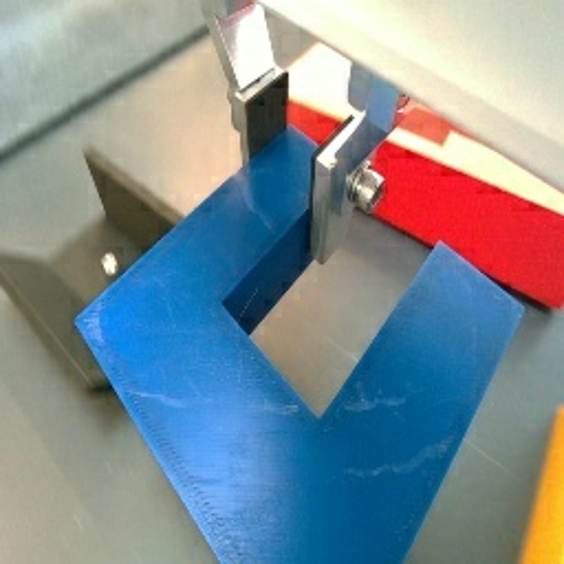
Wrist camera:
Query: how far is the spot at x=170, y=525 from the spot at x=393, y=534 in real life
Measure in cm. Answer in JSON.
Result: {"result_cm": 12}
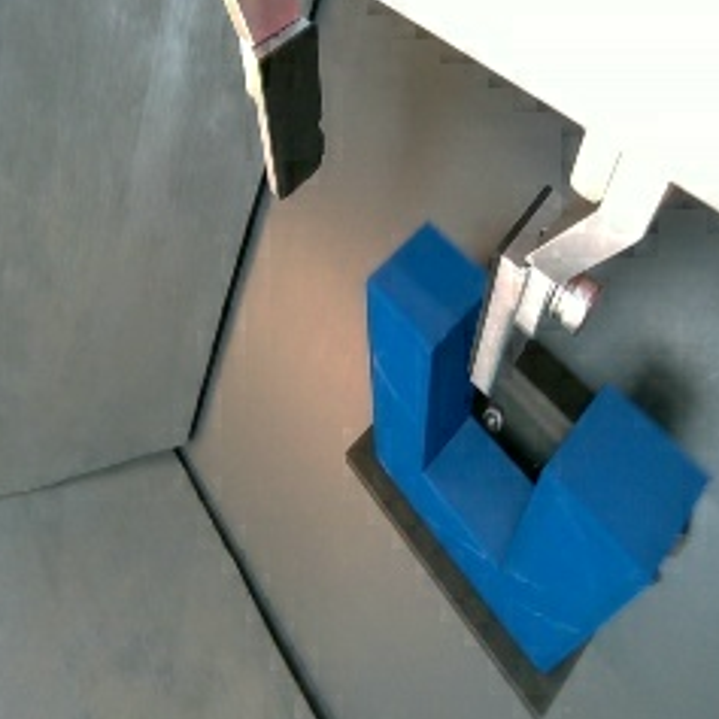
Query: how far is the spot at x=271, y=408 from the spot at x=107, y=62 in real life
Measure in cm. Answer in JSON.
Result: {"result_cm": 19}
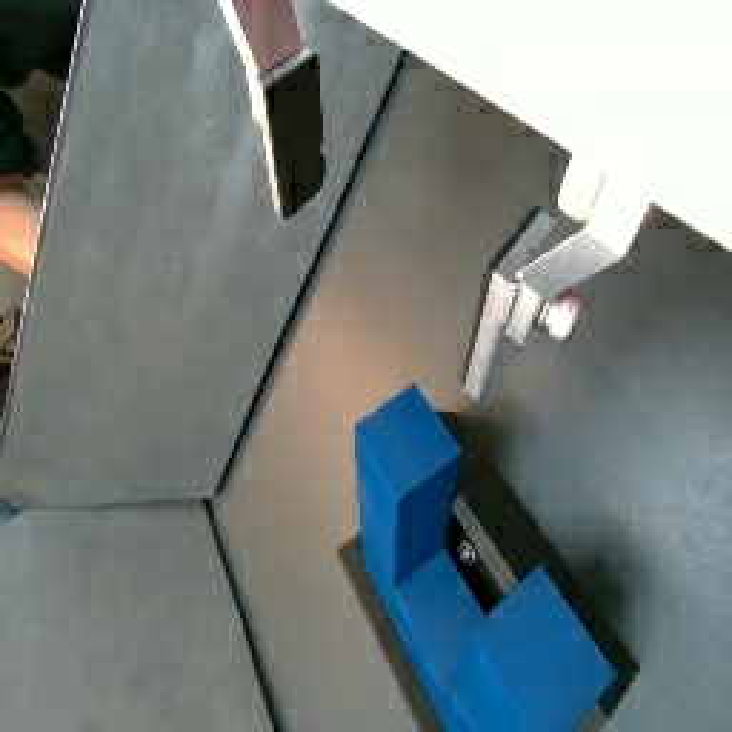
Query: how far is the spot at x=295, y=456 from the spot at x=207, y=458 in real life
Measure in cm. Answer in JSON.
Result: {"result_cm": 10}
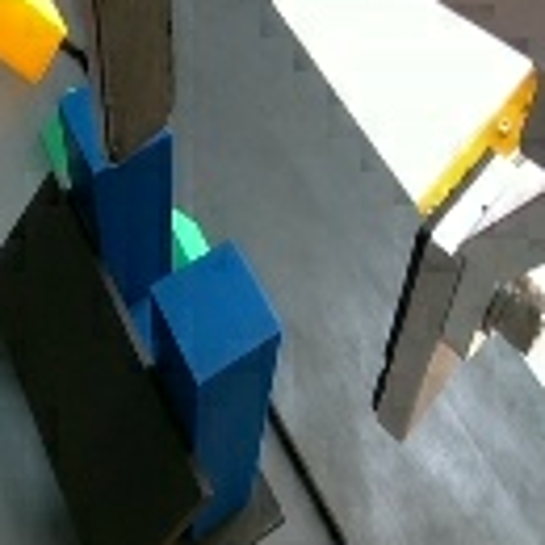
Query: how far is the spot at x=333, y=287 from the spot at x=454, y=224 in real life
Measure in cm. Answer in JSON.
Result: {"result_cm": 41}
